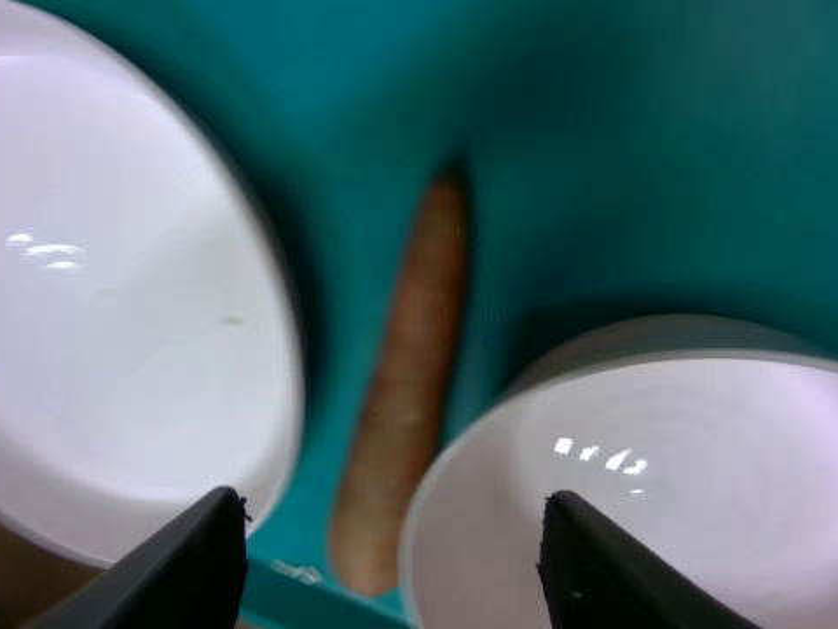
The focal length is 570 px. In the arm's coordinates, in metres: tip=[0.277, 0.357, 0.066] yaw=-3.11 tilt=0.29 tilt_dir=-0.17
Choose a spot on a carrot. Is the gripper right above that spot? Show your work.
Carrot: at (402, 411)
Where the gripper would land: (451, 375)
Offset right in the image ≈ -0.011 m
Offset up in the image ≈ -0.009 m
Image right, in the arm's axes = (cos(yaw), sin(yaw)) = (cos(-3.11), sin(-3.11)) = (-1.000, -0.032)
Image up, in the arm's axes = (-sin(yaw), cos(yaw)) = (0.032, -1.000)
Move = offset right × image right + offset up × image up = -0.011 × (-1.000, -0.032) + (-0.009) × (0.032, -1.000) = (0.011, 0.009) m
Target = tip + move = (0.277, 0.357) + (0.011, 0.009) = (0.288, 0.366) m
Distance to move = √(0.011² + 0.009²) = 0.014 m
Lined up (within 0.02 m)? 0.014 < 0.02, so yes
